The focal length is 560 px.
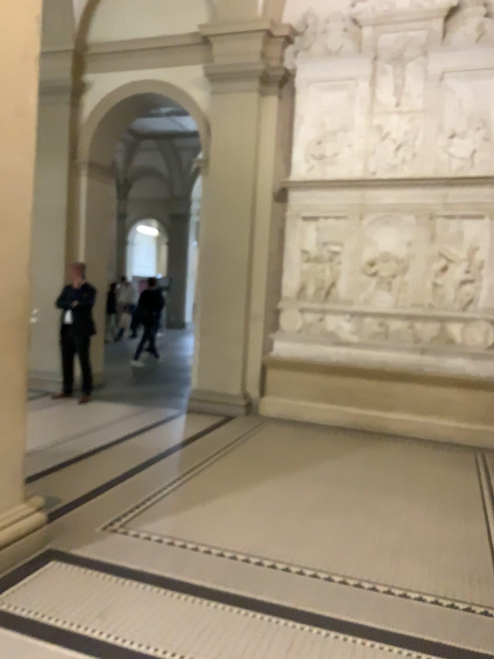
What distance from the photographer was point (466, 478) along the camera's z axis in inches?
190

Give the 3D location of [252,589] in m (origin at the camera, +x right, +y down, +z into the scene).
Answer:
(0.02, 1.35, 2.88)

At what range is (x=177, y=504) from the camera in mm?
3939

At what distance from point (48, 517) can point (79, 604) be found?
938mm

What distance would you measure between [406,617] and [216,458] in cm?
252

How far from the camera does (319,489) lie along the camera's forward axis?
14.3 feet

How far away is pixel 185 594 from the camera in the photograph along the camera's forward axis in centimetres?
280

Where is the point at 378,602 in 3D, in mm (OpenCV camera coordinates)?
(660, 1392, 2820)

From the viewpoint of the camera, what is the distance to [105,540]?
10.9 ft

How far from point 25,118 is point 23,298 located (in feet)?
3.15

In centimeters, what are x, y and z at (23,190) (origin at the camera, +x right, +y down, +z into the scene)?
(-120, -73, 296)

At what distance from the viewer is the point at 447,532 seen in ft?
12.2

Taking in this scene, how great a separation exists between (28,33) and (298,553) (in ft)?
10.7

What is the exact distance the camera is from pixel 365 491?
4.36 metres

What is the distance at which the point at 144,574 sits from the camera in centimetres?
294

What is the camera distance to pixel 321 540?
3479 mm
